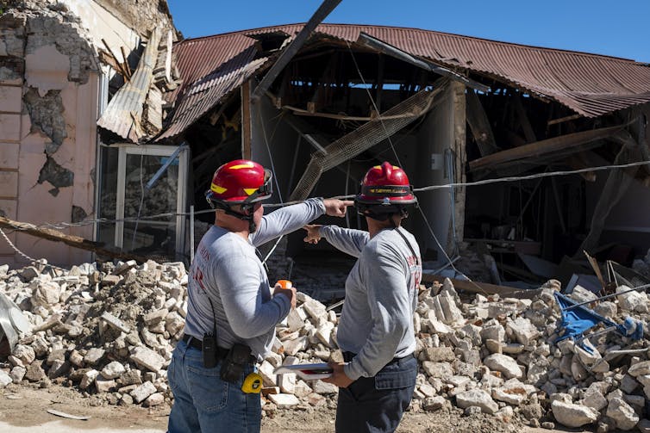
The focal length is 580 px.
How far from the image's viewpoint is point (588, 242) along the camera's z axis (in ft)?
31.6

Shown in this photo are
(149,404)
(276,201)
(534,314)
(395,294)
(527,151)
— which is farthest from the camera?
(276,201)

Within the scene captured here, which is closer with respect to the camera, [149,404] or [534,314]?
[149,404]

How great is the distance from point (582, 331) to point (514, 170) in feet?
15.7

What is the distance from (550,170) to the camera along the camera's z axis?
1116 cm

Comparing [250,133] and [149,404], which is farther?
[250,133]

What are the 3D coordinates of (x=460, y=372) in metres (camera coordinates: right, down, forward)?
(1.28, 1.47, 5.41)

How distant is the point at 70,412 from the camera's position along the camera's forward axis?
15.9 feet

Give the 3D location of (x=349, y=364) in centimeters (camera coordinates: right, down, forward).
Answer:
(10, 62, 240)

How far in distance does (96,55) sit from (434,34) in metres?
7.45

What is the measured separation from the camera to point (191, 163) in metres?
9.93

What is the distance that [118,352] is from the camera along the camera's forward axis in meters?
5.51

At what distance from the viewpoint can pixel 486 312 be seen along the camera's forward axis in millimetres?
6438

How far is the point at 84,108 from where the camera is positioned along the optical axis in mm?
9289

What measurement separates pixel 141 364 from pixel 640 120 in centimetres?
802

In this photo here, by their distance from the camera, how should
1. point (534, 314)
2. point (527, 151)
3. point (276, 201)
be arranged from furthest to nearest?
1. point (276, 201)
2. point (527, 151)
3. point (534, 314)

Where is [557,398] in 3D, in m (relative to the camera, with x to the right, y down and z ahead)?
(1.99, 1.57, 4.94)

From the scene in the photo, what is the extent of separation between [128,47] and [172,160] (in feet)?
11.4

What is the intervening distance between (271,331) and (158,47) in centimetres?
1099

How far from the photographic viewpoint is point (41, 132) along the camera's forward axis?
365 inches

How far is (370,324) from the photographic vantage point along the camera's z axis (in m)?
2.56

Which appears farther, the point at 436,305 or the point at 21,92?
the point at 21,92

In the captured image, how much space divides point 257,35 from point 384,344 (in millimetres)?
8692
